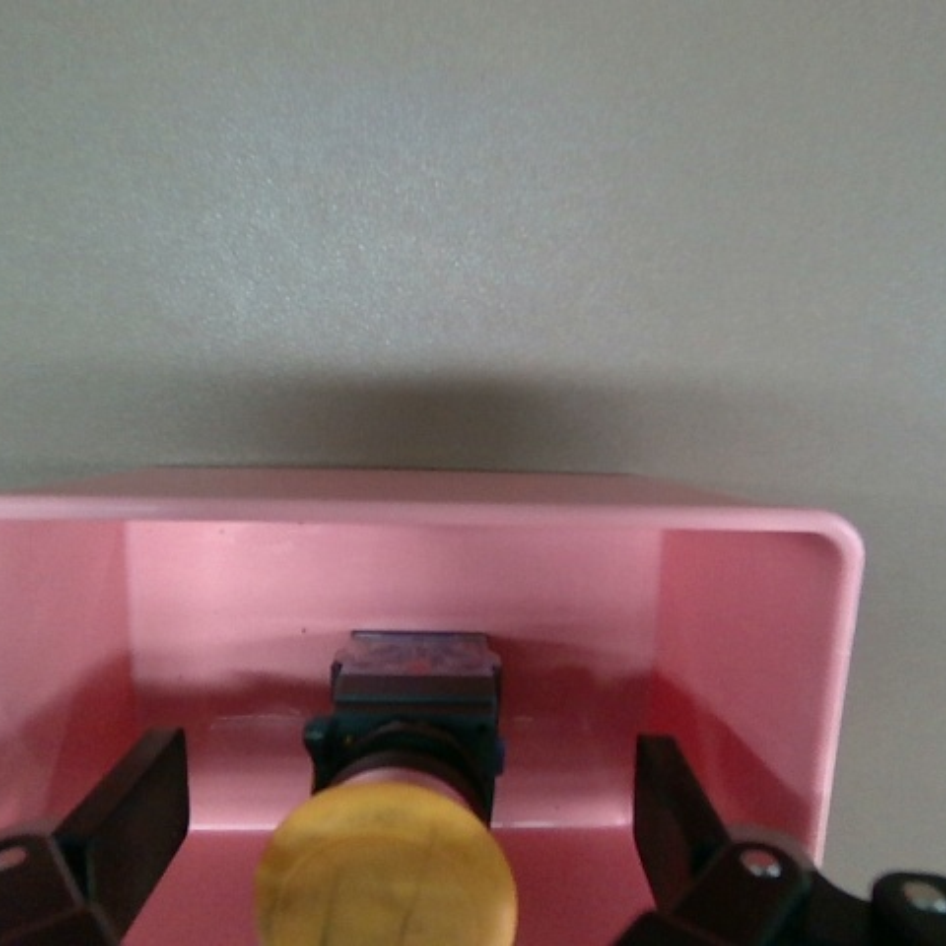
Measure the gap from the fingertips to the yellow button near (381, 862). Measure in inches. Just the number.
2.3
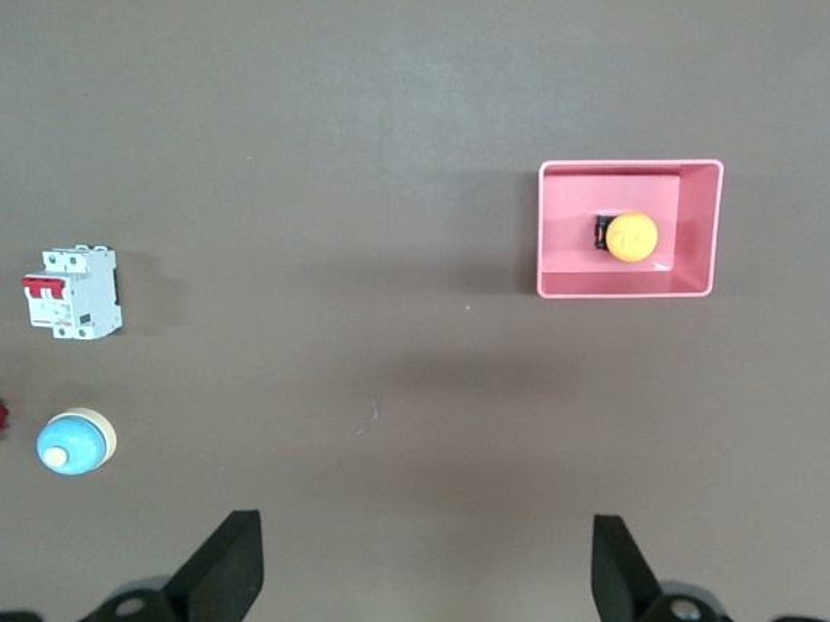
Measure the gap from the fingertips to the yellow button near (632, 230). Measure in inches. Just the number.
13.1
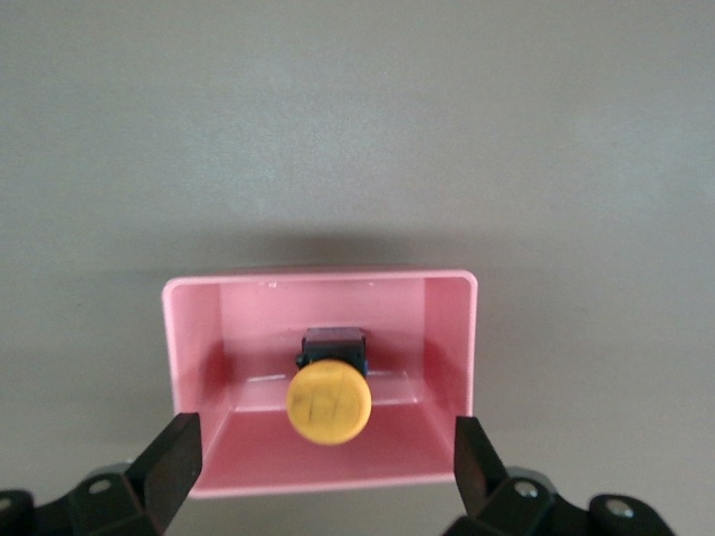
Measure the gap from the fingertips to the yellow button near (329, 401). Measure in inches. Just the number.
1.2
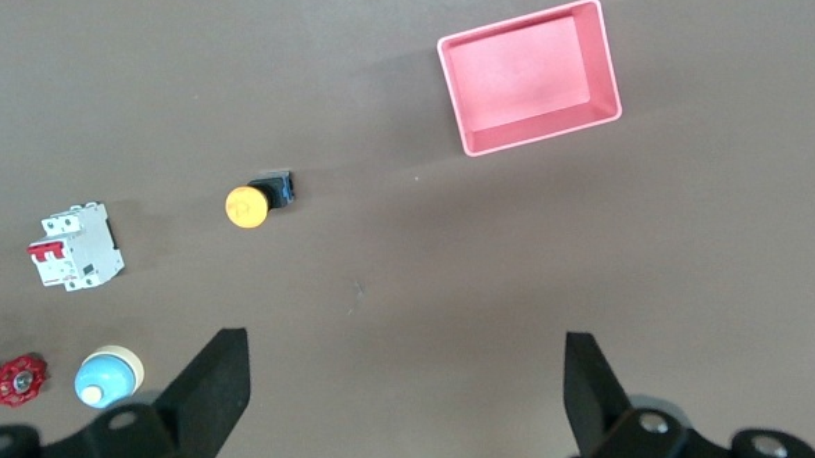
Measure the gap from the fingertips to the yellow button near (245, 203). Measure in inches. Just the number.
13.7
